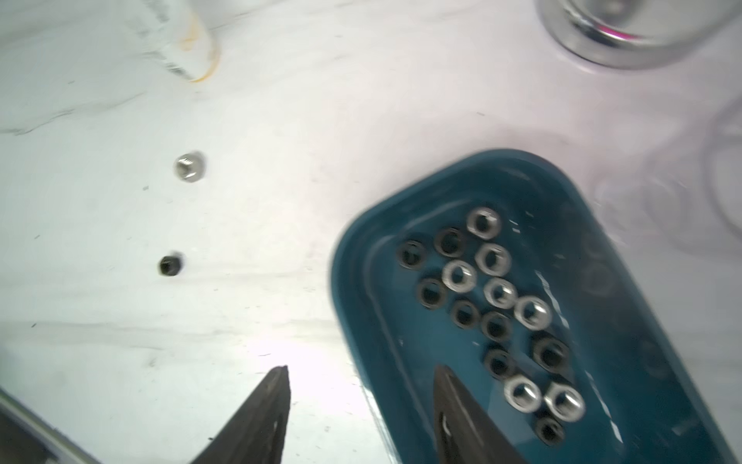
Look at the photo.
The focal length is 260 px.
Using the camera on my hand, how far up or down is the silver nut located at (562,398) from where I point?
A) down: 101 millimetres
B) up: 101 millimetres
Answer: A)
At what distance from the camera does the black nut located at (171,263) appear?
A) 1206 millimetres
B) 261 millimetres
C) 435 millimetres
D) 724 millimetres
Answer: B)
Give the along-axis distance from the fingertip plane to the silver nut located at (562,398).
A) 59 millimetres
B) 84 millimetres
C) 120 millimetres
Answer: A)
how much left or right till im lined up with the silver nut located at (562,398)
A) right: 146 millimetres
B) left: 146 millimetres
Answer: A)
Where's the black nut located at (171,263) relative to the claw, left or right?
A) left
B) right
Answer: A)
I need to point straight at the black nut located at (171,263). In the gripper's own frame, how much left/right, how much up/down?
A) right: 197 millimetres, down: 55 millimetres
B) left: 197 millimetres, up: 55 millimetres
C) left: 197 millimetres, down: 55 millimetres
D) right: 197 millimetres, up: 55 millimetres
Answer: C)
